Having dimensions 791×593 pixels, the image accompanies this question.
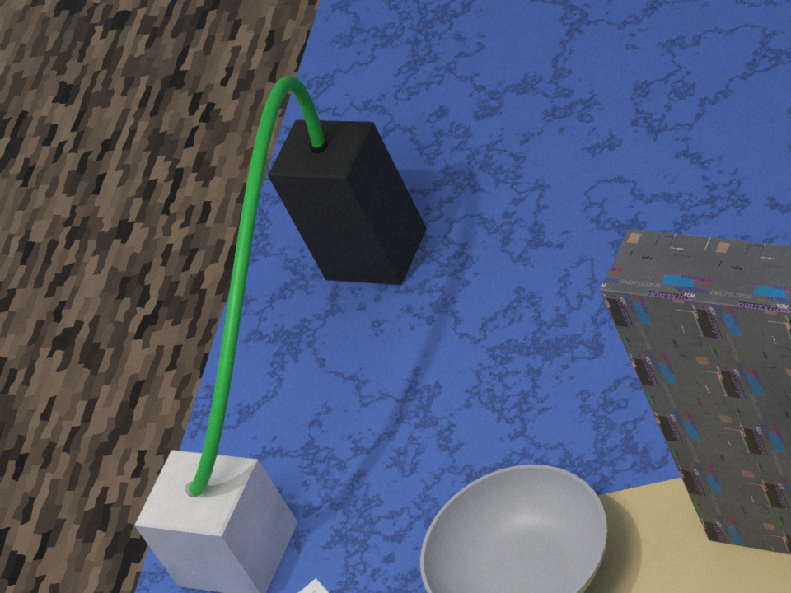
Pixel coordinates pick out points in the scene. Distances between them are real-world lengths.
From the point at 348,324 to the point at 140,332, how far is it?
53.30 inches

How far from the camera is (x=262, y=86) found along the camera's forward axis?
3659 millimetres

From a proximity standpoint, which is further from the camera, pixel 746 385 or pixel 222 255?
pixel 222 255

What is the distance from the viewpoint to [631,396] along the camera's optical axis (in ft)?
6.30

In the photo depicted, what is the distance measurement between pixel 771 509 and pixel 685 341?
0.619 feet

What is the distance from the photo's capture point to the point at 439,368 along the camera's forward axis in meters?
2.01

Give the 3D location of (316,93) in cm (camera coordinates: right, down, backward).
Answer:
(-7.4, -19.1, -229.6)

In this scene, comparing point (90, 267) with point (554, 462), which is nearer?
point (554, 462)

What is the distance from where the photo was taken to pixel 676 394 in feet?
5.46

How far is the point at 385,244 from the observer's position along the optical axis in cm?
205.8

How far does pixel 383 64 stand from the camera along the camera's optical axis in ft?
7.51

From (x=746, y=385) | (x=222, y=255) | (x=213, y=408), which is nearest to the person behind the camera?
(x=746, y=385)

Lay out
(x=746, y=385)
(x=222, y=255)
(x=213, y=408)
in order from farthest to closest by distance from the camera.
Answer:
(x=222, y=255) → (x=213, y=408) → (x=746, y=385)

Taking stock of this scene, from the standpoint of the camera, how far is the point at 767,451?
167.2 cm

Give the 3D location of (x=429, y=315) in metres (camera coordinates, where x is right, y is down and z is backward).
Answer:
(0.029, 0.016, -2.055)

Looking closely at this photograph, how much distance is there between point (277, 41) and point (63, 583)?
984mm

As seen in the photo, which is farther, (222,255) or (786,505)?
(222,255)

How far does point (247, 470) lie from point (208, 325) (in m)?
1.48

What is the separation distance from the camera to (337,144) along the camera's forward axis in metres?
2.02

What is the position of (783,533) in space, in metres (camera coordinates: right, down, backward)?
(0.278, 0.170, -1.750)

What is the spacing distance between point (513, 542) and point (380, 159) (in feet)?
1.21

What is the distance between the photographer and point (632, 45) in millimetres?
2188

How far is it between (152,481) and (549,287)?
1281 millimetres
